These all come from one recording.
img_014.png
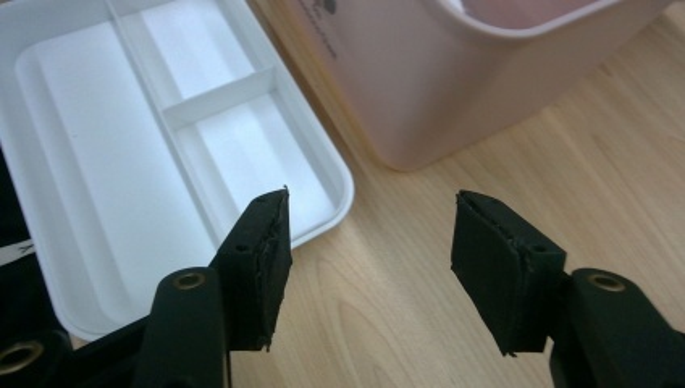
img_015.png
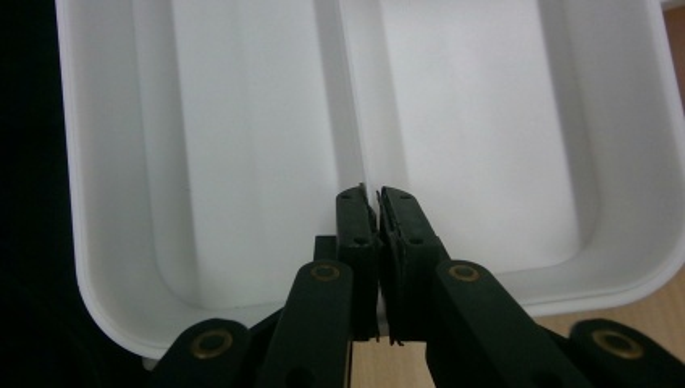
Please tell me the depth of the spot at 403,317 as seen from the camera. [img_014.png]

Approx. 20.2 centimetres.

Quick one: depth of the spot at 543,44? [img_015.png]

Approx. 18.2 centimetres.

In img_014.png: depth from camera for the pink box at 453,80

Approx. 14.4 centimetres.

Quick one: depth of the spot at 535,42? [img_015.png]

Approx. 18.3 centimetres.

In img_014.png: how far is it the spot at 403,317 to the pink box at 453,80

Approx. 13.2 centimetres.

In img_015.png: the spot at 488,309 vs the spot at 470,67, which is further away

The spot at 470,67.

